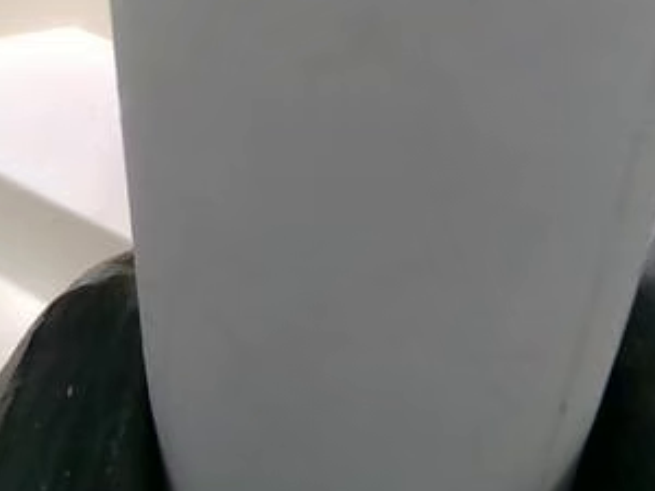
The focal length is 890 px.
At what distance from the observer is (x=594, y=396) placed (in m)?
0.07

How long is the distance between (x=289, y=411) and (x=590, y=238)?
2.2cm

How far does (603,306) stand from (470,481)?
0.01m

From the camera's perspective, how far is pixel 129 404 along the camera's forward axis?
0.06 meters

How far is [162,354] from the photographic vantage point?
63 mm

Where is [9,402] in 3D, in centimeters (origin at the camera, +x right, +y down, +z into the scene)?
(-2.3, 1.1, 6.4)

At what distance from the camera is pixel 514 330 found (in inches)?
2.22

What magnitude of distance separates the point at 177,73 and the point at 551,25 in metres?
0.02

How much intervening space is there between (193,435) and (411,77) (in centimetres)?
3.0

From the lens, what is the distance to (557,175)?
5.4cm

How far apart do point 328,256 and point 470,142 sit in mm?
11

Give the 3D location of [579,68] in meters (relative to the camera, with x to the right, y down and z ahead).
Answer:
(0.014, -0.010, 0.051)

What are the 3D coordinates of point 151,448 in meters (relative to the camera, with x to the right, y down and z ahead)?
(-0.013, 0.015, 0.066)

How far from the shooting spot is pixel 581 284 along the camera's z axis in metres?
0.06

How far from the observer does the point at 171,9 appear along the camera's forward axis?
0.05 metres

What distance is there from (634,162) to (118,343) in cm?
3.8

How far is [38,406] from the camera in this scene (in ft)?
0.20

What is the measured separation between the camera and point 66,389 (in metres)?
0.06
